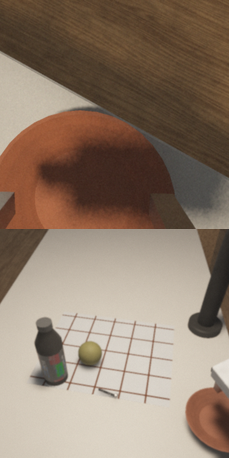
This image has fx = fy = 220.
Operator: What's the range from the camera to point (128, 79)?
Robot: 35.5 inches
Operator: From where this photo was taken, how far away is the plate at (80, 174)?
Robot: 7.0 inches
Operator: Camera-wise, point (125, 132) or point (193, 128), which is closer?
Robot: point (125, 132)
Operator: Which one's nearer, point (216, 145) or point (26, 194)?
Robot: point (26, 194)
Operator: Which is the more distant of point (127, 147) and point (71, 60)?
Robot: point (71, 60)
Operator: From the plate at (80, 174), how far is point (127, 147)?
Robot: 1.8 inches
